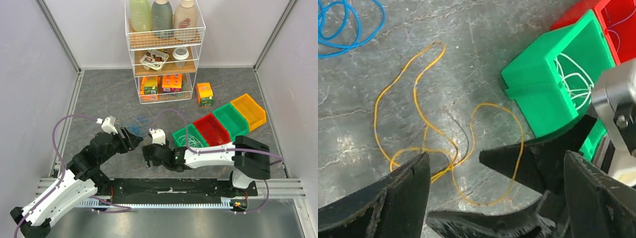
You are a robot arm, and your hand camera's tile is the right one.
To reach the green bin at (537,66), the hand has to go right.
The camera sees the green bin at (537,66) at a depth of 32.6 cm.
